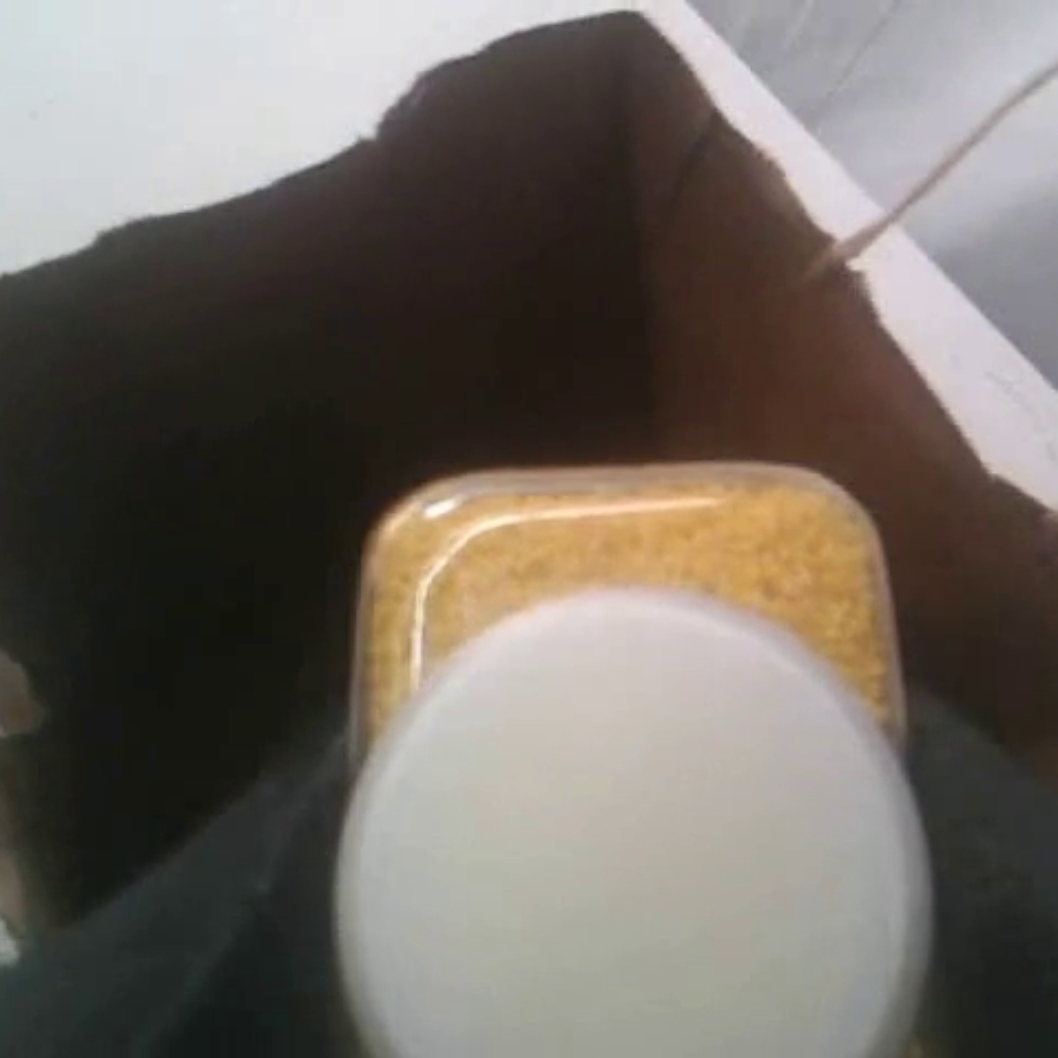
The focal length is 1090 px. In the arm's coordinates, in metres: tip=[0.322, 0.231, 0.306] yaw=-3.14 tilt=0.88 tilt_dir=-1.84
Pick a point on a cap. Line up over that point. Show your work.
Cap: at (631, 831)
Spot straight below the gripper: (620, 791)
Offset right in the picture ≈ -0.016 m
Offset up in the picture ≈ -0.013 m
Picture right, in the arm's axes = (cos(yaw), sin(yaw)) = (cos(-3.14), sin(-3.14)) = (-1.000, -0.002)
Picture up, in the arm's axes = (-sin(yaw), cos(yaw)) = (0.002, -1.000)
Move = offset right × picture right + offset up × picture up = -0.016 × (-1.000, -0.002) + (-0.013) × (0.002, -1.000) = (0.016, 0.013) m
Goal = tip + move = (0.322, 0.231) + (0.016, 0.013) = (0.338, 0.244) m
Distance to move = √(0.016² + 0.013²) = 0.021 m
Lined up already (within 0.02 m)? 0.021 ≥ 0.02, so no
